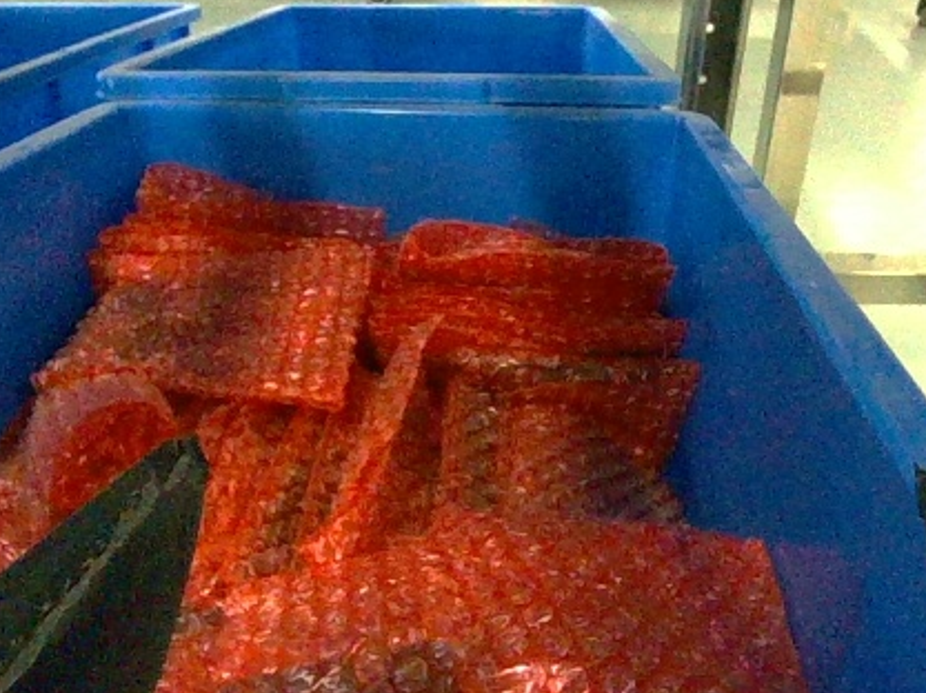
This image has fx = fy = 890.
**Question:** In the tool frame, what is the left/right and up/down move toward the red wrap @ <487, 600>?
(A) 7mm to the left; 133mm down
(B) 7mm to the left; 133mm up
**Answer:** A

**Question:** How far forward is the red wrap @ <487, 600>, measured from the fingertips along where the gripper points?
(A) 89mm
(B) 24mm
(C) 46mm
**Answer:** A

